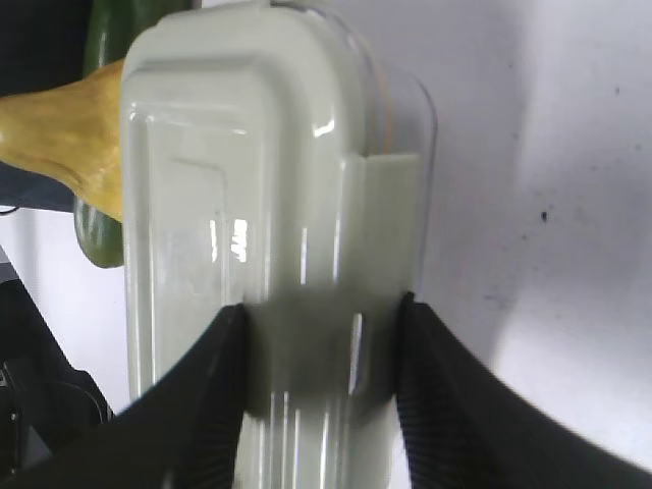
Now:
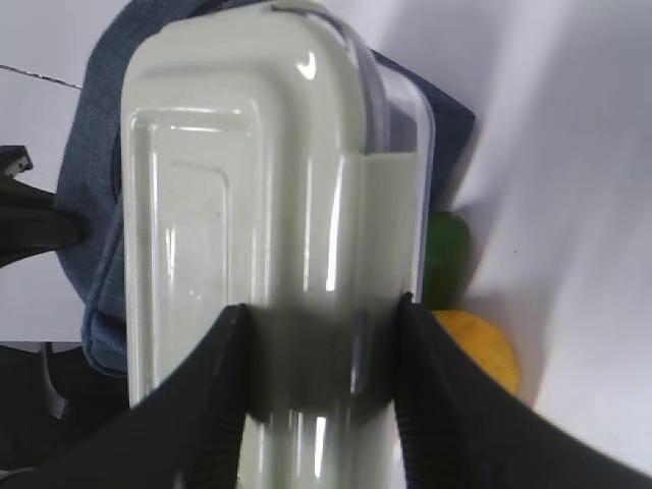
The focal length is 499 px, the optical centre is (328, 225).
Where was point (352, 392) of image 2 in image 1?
moved
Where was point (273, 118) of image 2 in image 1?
moved
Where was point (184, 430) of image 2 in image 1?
on the gripper
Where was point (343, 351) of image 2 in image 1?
moved
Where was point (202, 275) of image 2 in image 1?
moved
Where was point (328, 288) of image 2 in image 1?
moved
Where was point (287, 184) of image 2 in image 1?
moved
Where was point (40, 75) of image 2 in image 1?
out of view
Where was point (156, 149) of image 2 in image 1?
moved
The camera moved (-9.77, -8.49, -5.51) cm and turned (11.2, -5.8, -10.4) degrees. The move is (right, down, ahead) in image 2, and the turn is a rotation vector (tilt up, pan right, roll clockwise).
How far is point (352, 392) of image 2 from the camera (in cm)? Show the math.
In image 1: it moved, so can't triangulate
Depth ~ 10.2 cm
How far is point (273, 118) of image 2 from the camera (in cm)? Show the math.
In image 1: it moved, so can't triangulate
Depth ~ 9.7 cm
